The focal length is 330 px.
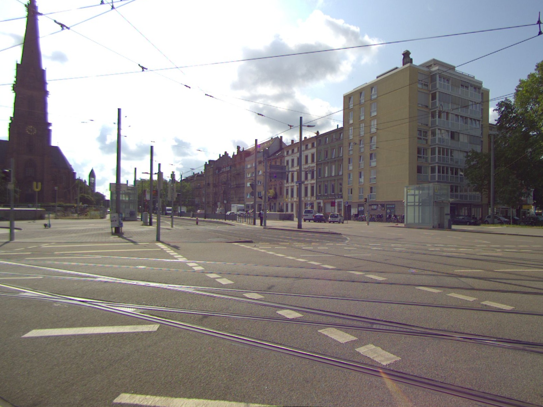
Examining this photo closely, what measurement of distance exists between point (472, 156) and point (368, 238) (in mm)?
35793

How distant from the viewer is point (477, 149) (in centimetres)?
5387

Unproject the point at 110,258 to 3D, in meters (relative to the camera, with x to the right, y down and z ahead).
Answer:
(-4.72, 1.57, 10.18)

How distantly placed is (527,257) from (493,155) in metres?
38.9

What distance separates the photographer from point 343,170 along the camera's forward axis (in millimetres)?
62845

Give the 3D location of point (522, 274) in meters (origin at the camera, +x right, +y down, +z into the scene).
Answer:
(6.27, 1.71, 7.95)

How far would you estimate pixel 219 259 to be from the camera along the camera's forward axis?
981cm

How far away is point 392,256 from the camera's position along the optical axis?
36.2ft

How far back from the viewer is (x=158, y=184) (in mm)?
32862

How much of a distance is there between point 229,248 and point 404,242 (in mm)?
9004

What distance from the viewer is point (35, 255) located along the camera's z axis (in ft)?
35.6

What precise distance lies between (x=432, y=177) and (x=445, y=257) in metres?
44.1

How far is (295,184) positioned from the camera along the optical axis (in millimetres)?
79075

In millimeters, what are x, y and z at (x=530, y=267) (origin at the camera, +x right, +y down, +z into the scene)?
(7282, 1736, 8909)

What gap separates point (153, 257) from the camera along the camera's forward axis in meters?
10.6

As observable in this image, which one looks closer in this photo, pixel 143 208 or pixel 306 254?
pixel 306 254

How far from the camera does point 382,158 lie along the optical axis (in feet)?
176

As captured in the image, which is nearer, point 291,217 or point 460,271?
point 460,271

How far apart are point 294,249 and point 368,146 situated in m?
47.8

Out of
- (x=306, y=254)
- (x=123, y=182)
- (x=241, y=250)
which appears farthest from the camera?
(x=123, y=182)

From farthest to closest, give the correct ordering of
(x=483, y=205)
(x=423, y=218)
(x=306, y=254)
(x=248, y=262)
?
(x=483, y=205) → (x=423, y=218) → (x=306, y=254) → (x=248, y=262)

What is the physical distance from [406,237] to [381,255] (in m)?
9.47

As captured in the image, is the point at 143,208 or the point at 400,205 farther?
the point at 400,205
